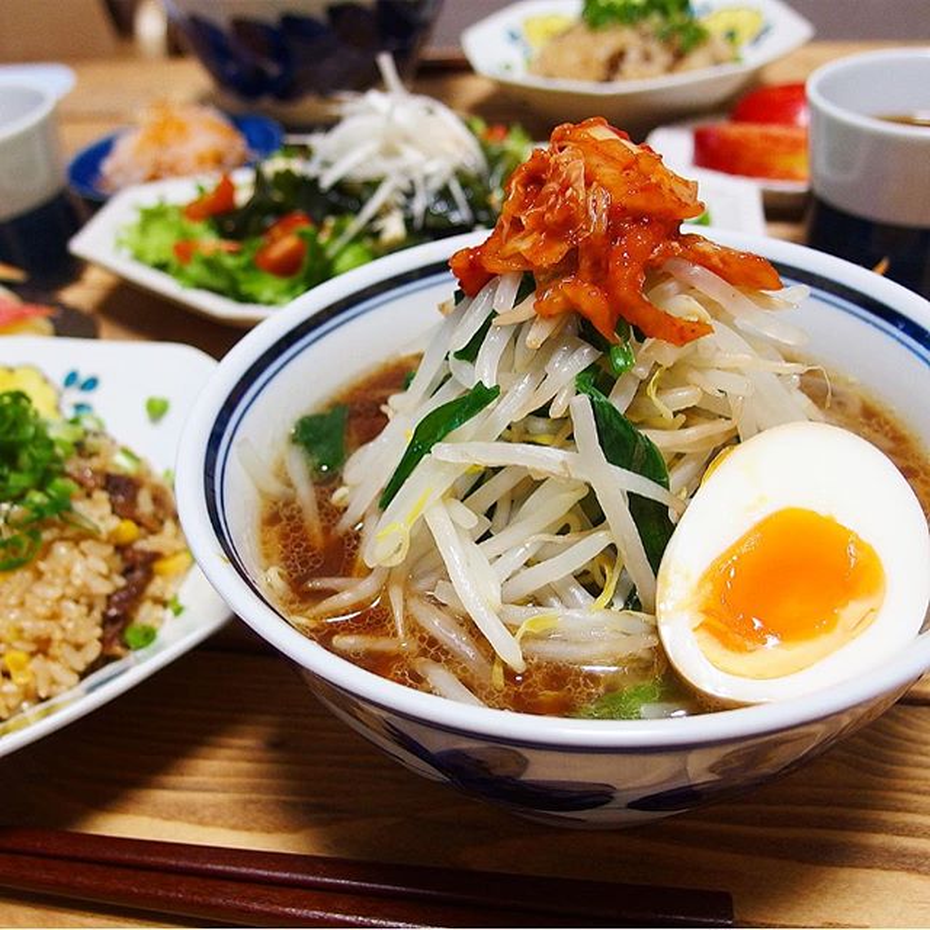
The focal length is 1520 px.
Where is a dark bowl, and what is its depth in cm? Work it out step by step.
Position in the image: (102, 147)
Edge pixels: (67, 178), (282, 130)
Apparent span = √((282 - 67)² + (178 - 130)²) = 220 px
True span ≈ 9.4 cm
Depth = focal length · true span / apparent span = 1520 · 9.4 / 220 = 64.9 cm
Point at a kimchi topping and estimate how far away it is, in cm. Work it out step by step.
Position in the image: (603, 234)
Edge pixels: (502, 211), (781, 281)
Apparent span = √((781 - 502)² + (281 - 211)²) = 288 px
True span ≈ 6.9 cm
Depth = focal length · true span / apparent span = 1520 · 6.9 / 288 = 36.4 cm
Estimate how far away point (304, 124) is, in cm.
70.1
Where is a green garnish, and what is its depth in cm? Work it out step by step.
Position in the image: (637, 461)
Edge pixels: (586, 372), (661, 560)
Apparent span = √((661 - 586)² + (560 - 372)²) = 202 px
True span ≈ 4.9 cm
Depth = focal length · true span / apparent span = 1520 · 4.9 / 202 = 36.9 cm
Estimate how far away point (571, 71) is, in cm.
65.2
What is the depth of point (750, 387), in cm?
37.7
